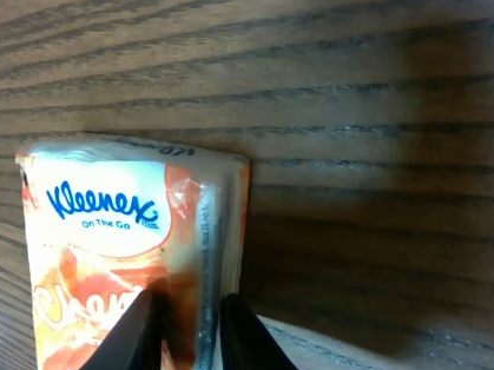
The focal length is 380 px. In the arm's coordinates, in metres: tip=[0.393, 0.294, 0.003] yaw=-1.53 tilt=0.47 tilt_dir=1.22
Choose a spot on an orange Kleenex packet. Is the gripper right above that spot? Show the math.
Orange Kleenex packet: pixel (117, 232)
Going straight down, the gripper lands at: (195, 312)
Gap right in the image ≈ -0.014 m
Gap up in the image ≈ 0.023 m
Image right, in the arm's axes = (cos(yaw), sin(yaw)) = (cos(-1.53), sin(-1.53)) = (0.041, -0.999)
Image up, in the arm's axes = (-sin(yaw), cos(yaw)) = (0.999, 0.041)
Move = gap right * image right + gap up * image up = -0.014 * (0.041, -0.999) + 0.023 * (0.999, 0.041) = (0.022, 0.015) m
New position = tip + move = (0.393, 0.294) + (0.022, 0.015) = (0.415, 0.309) m
Distance to move = sqrt(0.022^2 + 0.015^2) = 0.027 m
Lined up (within 0.02 m)? 0.027 >= 0.02, so no
